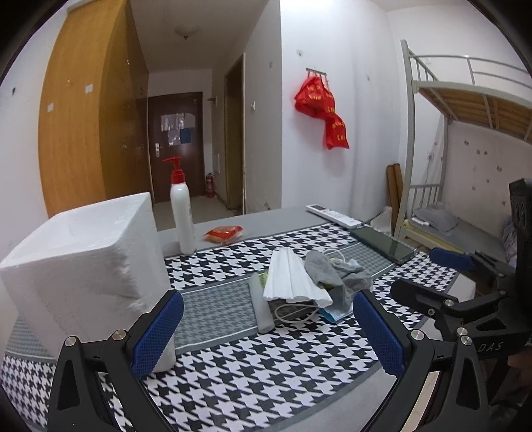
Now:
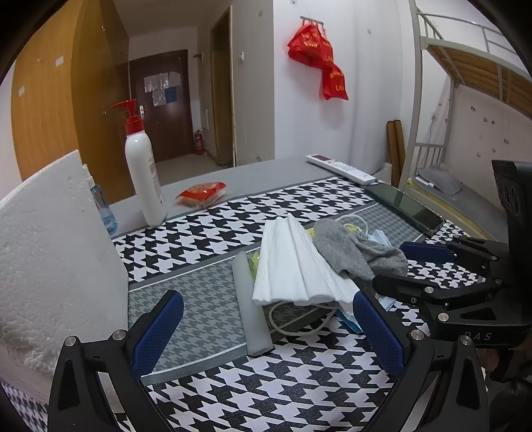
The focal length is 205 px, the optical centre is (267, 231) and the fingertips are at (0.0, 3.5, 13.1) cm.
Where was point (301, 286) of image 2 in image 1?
[290, 290]
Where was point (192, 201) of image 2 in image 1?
[217, 239]
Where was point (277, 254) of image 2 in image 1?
[278, 270]
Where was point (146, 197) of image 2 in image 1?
[185, 232]
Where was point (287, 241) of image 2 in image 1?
[284, 262]
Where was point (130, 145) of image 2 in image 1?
[174, 191]
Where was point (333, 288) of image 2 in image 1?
[309, 292]
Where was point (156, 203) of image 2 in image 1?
[191, 237]
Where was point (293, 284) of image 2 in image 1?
[285, 289]
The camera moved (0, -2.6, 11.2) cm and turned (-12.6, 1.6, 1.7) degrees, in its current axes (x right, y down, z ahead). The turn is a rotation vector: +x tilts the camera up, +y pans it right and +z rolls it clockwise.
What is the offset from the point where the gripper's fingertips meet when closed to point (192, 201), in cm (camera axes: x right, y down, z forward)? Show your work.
In image 1: (217, 239)
Lens distortion: too large to triangulate
Depth ≈ 32.6 cm
Right of the camera ≈ -12.6 cm
Down from the camera ≈ -5.0 cm
From the fingertips = (right, down, depth) − fingertips = (-12.6, -5.0, 32.6) − (0.0, 3.5, 13.1) = (-12.6, -8.5, 19.5) cm
Between the fingers? no
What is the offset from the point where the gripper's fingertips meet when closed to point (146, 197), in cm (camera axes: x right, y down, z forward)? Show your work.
In image 1: (185, 232)
Lens distortion: too large to triangulate
Depth ≈ 25.8 cm
Right of the camera ≈ -17.6 cm
Down from the camera ≈ -4.9 cm
From the fingertips = (right, down, depth) − fingertips = (-17.6, -4.9, 25.8) − (0.0, 3.5, 13.1) = (-17.6, -8.4, 12.7) cm
Between the fingers? no
